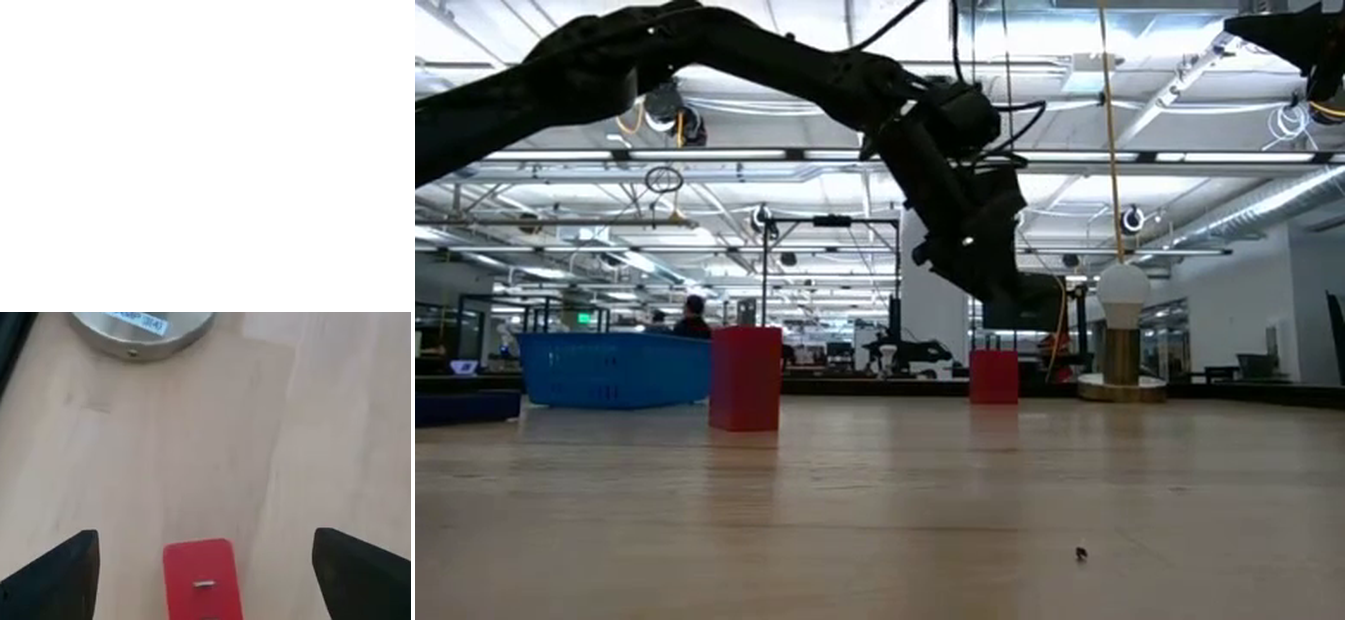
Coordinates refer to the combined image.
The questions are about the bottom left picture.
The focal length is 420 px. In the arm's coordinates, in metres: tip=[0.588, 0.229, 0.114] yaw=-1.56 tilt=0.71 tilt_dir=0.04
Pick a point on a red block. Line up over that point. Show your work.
Red block: pixel (204, 601)
Where the gripper would land: (197, 567)
Error right in the image ≈ 0.002 m
Error up in the image ≈ -0.013 m
Image right, in the arm's axes = (cos(yaw), sin(yaw)) = (cos(-1.56), sin(-1.56)) = (0.011, -1.000)
Image up, in the arm's axes = (-sin(yaw), cos(yaw)) = (1.000, 0.011)
Move = error right · image right + error up · image up = 0.002 · (0.011, -1.000) + (-0.013) · (1.000, 0.011) = (-0.013, -0.002) m
Target = tip + move = (0.588, 0.229) + (-0.013, -0.002) = (0.575, 0.227) m
Distance to move = √((-0.013)² + (-0.002)²) = 0.013 m
Lined up already (within 0.02 m)? 0.013 < 0.02, so yes
